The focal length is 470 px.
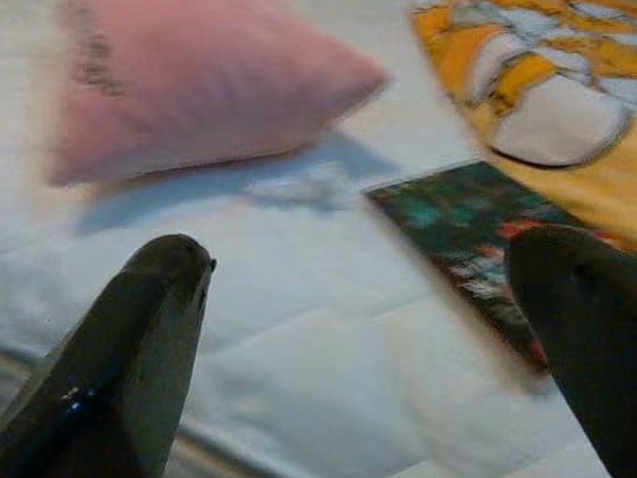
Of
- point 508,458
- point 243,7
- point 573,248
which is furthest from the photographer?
point 243,7

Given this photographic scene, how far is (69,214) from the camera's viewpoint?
0.370m

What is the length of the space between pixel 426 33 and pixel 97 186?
1.857 ft

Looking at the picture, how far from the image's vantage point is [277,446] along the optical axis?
0.963ft

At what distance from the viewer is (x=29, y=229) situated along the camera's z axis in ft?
1.196

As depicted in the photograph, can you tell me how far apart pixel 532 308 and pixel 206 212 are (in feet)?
1.020

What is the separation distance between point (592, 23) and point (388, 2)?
0.408 meters

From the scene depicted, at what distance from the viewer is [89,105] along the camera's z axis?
12.89 inches

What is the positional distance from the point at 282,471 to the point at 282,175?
231 millimetres

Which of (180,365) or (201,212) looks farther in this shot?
(201,212)

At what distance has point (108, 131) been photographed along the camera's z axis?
0.329m

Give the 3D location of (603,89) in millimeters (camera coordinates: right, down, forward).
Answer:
(400, -210, 638)

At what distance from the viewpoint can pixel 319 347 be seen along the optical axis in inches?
12.09

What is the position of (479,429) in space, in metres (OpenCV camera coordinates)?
(0.095, 0.111, 0.274)

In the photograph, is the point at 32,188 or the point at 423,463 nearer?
the point at 423,463

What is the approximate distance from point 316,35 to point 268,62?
5.7 centimetres

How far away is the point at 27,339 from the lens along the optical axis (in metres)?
0.347

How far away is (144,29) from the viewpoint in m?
0.333

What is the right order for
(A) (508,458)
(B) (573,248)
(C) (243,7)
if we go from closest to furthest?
(B) (573,248)
(A) (508,458)
(C) (243,7)

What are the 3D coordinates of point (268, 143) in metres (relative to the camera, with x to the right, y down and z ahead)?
(-0.041, -0.080, 0.390)

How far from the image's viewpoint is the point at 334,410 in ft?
0.953

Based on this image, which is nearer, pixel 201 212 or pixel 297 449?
pixel 297 449

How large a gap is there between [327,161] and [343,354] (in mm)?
195
